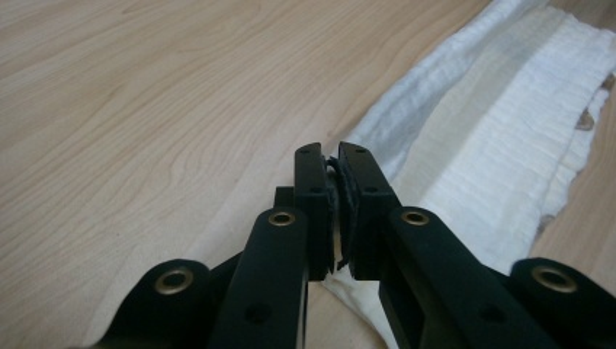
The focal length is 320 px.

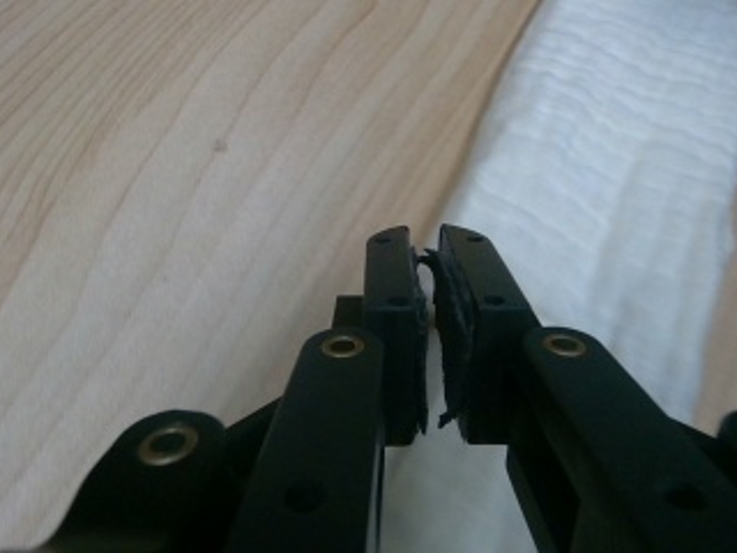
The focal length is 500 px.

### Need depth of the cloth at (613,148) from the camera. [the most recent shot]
0.150 metres

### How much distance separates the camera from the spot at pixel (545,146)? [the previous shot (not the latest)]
0.195 metres

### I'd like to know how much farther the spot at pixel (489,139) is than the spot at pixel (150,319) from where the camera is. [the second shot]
0.025 metres

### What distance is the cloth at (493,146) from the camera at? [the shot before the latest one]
0.194 metres

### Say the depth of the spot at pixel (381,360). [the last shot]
0.072 metres

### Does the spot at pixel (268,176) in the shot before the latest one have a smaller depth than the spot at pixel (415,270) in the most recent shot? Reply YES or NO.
NO

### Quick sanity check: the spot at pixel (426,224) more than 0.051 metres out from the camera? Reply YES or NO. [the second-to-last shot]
YES

